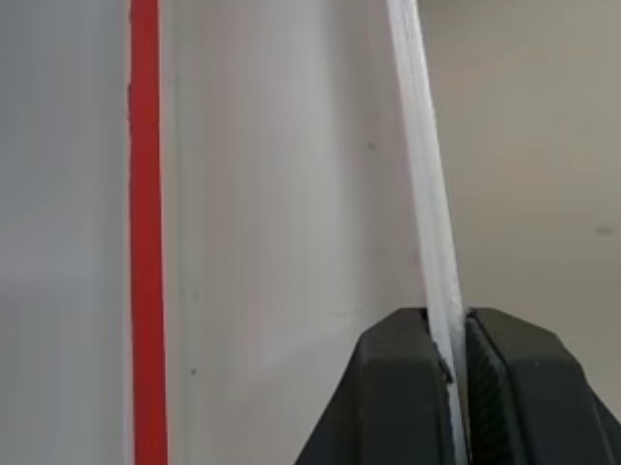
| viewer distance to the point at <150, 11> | 14.5 cm |
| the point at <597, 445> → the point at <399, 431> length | 1.7 cm |
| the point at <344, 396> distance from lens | 7.5 cm |
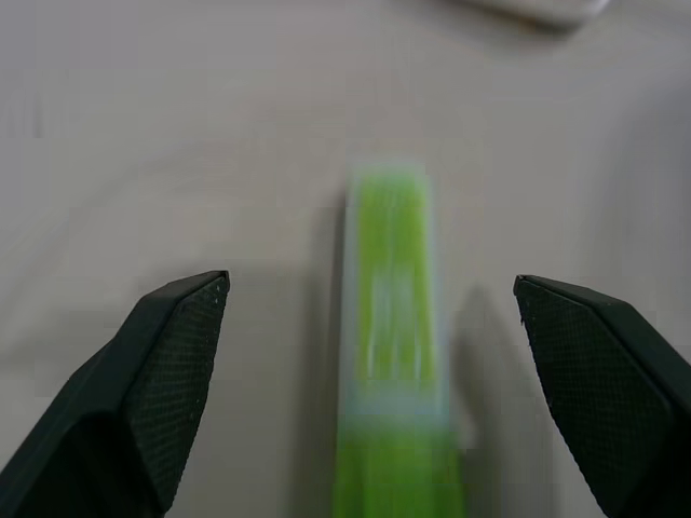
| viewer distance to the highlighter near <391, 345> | 9.4 cm |
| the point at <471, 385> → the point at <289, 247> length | 6.2 cm |
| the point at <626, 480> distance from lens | 6.3 cm |
